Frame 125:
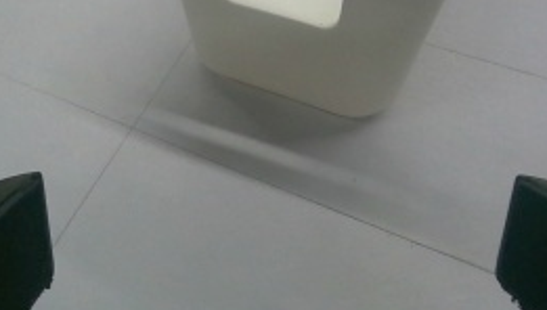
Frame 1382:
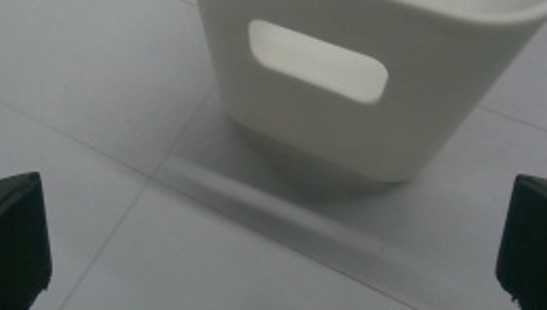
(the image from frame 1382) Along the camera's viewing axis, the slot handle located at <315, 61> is 212mm out.
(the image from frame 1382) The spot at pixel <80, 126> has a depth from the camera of 196mm.
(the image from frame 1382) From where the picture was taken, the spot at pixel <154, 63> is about 213mm away.
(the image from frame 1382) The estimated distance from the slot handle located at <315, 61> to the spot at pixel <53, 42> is 130mm.
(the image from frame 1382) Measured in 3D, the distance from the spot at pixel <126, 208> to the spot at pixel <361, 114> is 99mm.
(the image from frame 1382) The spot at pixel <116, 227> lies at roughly 175mm from the camera.
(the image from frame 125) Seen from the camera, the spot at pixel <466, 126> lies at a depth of 194mm.
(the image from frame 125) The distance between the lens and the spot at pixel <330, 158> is 187mm.
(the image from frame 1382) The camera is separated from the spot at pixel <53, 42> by 219mm.
